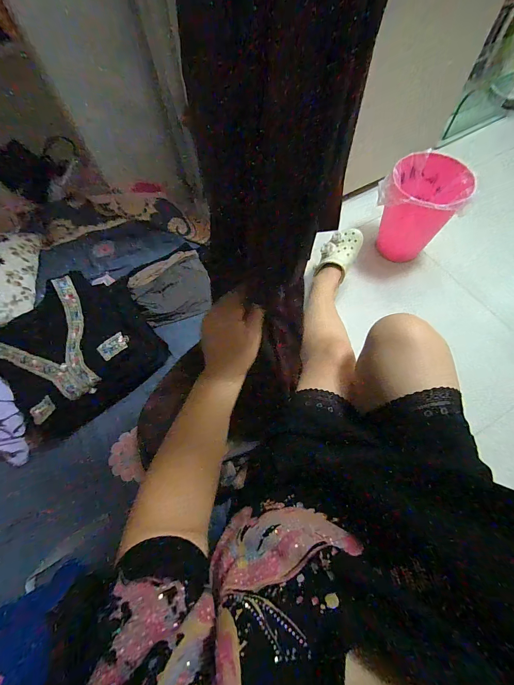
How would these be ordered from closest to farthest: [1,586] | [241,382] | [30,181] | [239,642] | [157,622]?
[239,642]
[157,622]
[241,382]
[1,586]
[30,181]

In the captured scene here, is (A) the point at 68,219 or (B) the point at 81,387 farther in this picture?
(A) the point at 68,219

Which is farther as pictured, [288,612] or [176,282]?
[176,282]

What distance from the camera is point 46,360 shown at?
2.092 ft

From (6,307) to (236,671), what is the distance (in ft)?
2.987

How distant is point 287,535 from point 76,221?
3.466 ft

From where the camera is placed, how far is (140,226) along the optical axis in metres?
0.934

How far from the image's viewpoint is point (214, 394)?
400mm

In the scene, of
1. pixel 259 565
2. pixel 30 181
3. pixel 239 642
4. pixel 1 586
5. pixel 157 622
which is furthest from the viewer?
pixel 30 181

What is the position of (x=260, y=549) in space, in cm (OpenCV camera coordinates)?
(0.3, 18.5, 27.1)

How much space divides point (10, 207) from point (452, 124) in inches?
78.62

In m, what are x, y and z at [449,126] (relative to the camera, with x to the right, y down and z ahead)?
(0.961, -1.083, 1.517)

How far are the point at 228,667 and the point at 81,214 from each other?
1096 mm

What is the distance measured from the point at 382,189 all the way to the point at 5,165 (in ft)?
4.078

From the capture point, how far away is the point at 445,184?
1.022 metres

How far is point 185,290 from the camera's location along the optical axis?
2.634 feet

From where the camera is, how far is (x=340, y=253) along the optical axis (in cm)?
100.4

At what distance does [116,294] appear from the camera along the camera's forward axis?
763mm

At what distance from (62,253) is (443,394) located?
1.040m

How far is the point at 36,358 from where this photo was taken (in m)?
0.644

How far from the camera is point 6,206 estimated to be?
42.11 inches

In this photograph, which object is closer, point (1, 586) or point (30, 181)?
point (1, 586)

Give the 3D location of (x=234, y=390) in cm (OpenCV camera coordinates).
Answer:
(-3.0, 6.4, 40.3)
